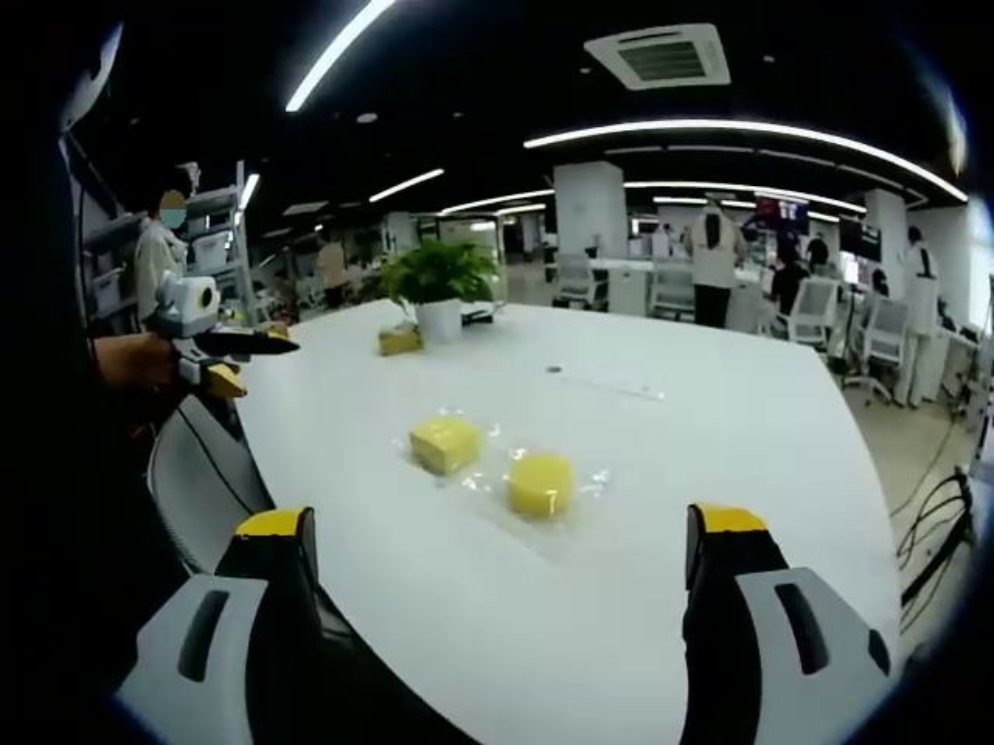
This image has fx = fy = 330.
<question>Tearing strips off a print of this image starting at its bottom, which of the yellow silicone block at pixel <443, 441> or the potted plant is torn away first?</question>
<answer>the yellow silicone block</answer>
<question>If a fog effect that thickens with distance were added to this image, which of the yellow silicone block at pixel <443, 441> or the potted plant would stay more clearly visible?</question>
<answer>the yellow silicone block</answer>
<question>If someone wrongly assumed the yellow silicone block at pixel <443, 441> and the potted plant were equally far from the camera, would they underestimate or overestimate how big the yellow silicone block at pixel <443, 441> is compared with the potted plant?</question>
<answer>overestimate</answer>
